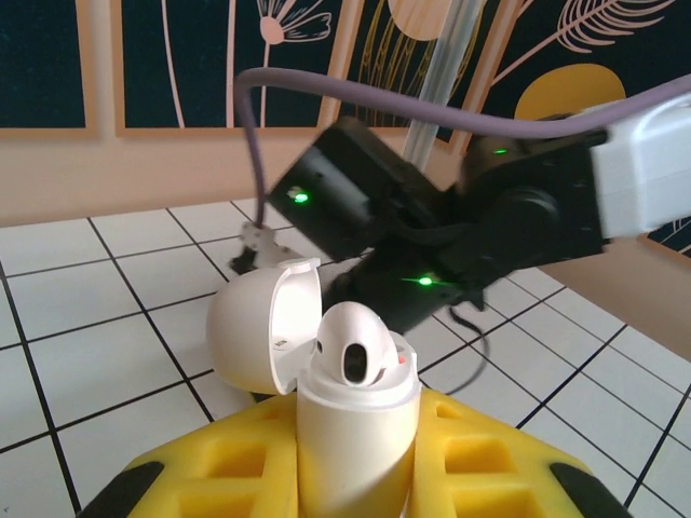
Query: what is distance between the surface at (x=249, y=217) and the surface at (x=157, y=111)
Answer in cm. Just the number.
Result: 18.7
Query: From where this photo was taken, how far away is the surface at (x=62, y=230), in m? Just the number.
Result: 0.504
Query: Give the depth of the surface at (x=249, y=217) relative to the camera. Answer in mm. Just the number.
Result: 639
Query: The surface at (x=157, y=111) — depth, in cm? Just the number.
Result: 53.8
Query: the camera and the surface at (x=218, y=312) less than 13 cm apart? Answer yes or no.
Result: Yes.
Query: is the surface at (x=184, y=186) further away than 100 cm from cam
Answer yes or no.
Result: No.
